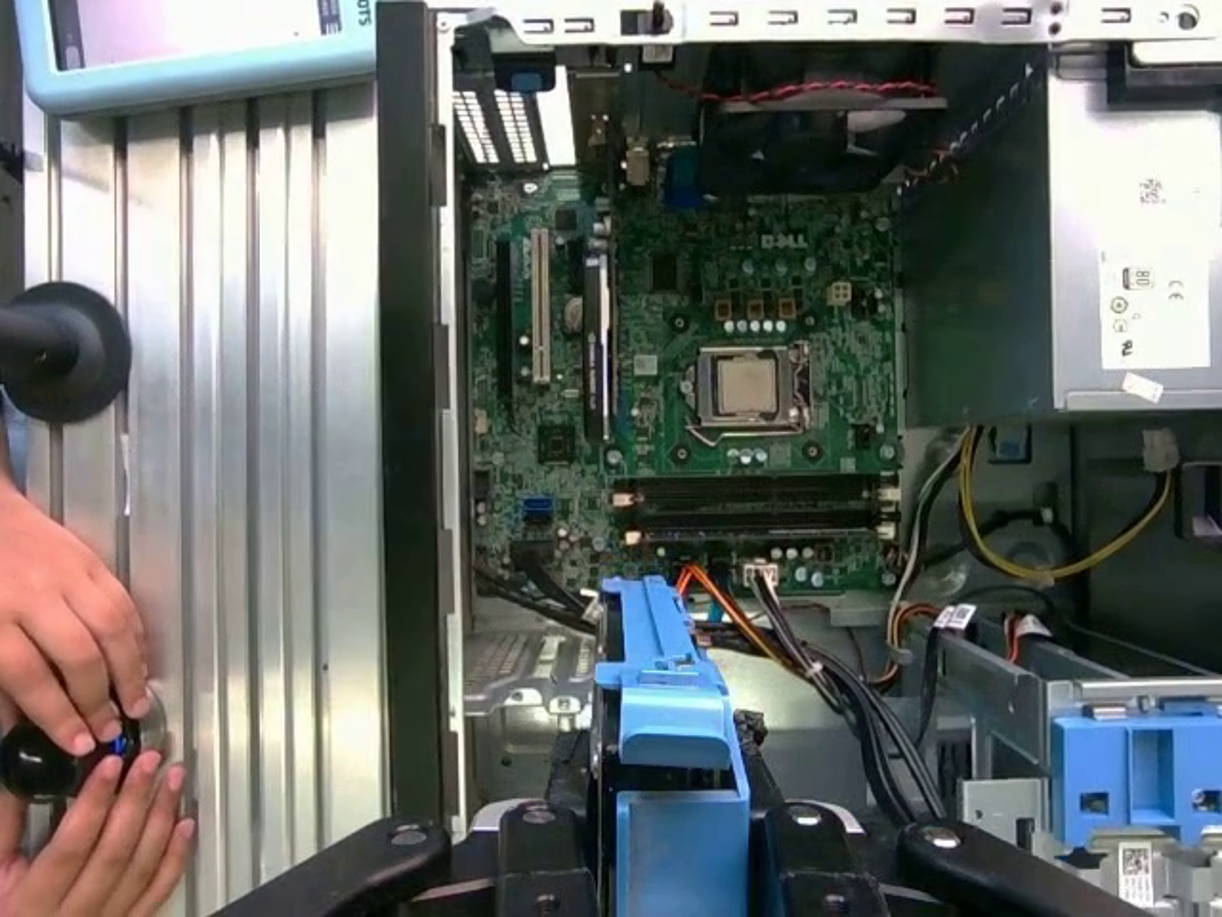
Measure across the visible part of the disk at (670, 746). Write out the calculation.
Real size ≈ 2.3 cm
Endpoints: (600, 746), (739, 746)
Apparent size = 739 − 600 = 139 px
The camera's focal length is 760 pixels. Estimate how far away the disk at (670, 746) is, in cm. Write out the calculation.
Depth = focal length × real size / apparent size = 760 × 2.3 / 139 = 12.6 cm
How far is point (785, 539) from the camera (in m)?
0.427
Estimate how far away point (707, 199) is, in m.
0.431
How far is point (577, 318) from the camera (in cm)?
42.4
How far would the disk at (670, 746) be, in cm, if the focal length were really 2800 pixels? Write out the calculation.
Depth = focal length × real size / apparent size = 2800 × 2.3 / 139 = 46.3 cm
